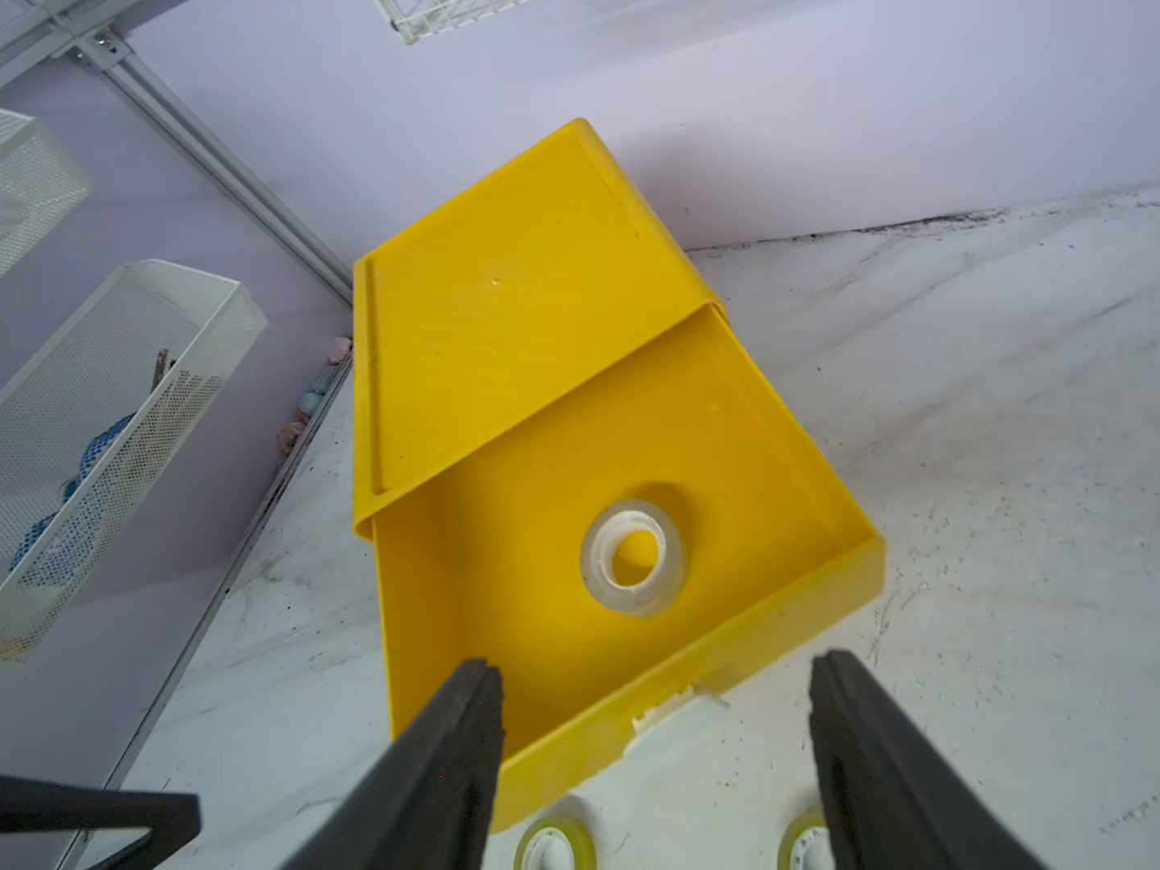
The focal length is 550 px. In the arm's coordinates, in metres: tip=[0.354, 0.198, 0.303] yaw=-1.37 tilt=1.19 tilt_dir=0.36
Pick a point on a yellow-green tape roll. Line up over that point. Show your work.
Yellow-green tape roll: pixel (554, 837)
Where the gripper would land: (845, 806)
Gap right in the image ≈ -0.176 m
Gap up in the image ≈ -0.012 m
Image right, in the arm's axes = (cos(yaw), sin(yaw)) = (cos(-1.37), sin(-1.37)) = (0.199, -0.980)
Image up, in the arm's axes = (-sin(yaw), cos(yaw)) = (0.980, 0.199)
Move = gap right × image right + gap up × image up = -0.176 × (0.199, -0.980) + (-0.012) × (0.980, 0.199) = (-0.047, 0.170) m
New position = tip + move = (0.354, 0.198) + (-0.047, 0.170) = (0.307, 0.368) m
Length of the move = √((-0.047)² + 0.170²) = 0.176 m
Lined up before moving (within 0.02 m)? 0.176 ≥ 0.02, so no
